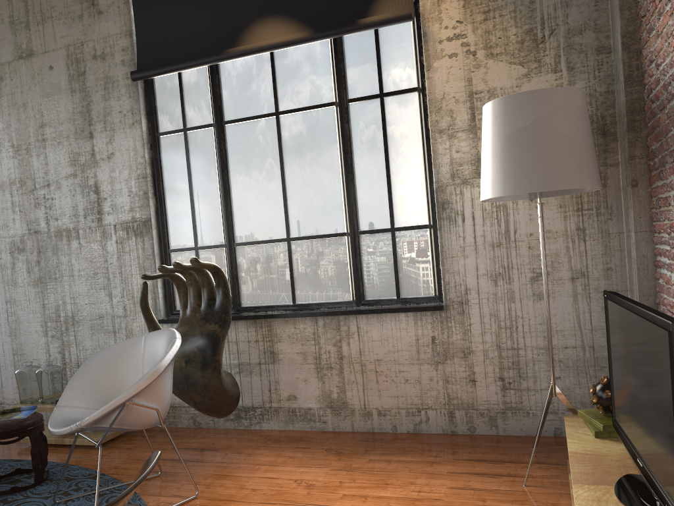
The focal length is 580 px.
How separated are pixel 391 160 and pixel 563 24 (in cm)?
149

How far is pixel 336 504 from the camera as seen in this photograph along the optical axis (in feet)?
11.0

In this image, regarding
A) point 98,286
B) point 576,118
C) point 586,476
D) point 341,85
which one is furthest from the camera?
point 98,286

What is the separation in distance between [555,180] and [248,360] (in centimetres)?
288

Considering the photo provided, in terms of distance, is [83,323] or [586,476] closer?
[586,476]

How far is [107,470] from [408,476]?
2208 millimetres

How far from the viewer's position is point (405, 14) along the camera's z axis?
4.16 meters

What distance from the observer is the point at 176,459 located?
171 inches

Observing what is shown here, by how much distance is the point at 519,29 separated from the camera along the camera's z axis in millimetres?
4046

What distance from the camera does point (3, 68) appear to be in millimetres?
5592

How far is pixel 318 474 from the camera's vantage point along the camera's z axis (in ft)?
12.5

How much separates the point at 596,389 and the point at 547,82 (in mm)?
2112

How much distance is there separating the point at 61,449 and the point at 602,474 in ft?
13.7

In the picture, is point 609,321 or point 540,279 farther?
point 540,279

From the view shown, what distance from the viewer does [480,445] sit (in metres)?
4.09

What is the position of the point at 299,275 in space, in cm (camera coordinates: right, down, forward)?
(-31, 3, 483)

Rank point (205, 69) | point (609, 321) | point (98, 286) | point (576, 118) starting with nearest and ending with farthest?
point (609, 321), point (576, 118), point (205, 69), point (98, 286)

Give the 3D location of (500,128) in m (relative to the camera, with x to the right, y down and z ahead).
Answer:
(0.94, -0.82, 3.34)

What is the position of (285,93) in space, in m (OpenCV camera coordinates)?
(-0.42, -1.45, 4.77)

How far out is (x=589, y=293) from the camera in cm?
401

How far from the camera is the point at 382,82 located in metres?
4.49

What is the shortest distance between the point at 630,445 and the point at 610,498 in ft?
0.86

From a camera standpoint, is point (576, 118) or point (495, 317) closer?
point (576, 118)
